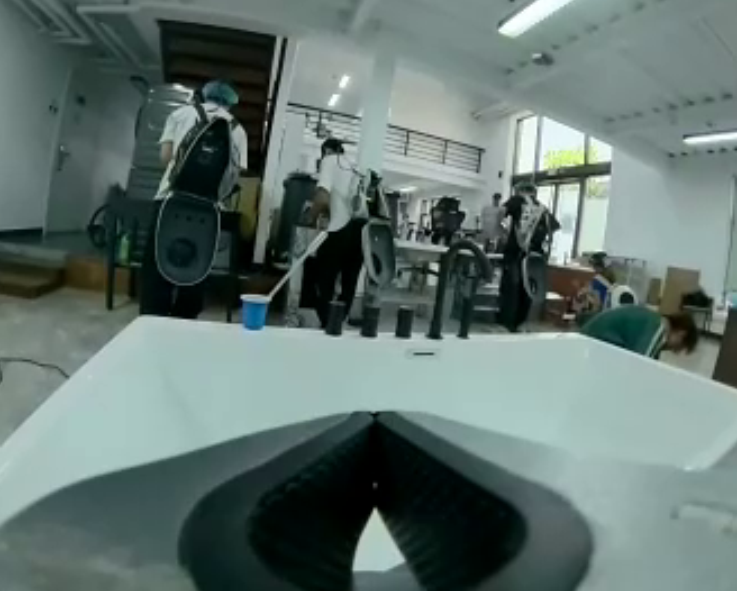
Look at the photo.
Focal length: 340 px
So how far away from us is pixel x=580, y=39 in this picture? -> 2.16 meters
Point to the bathtub, then give the depth in m. -> x=196, y=374, 0.78 meters
What distance is there between pixel x=97, y=68 and pixel x=448, y=214? -> 4.77 meters
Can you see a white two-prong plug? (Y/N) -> N
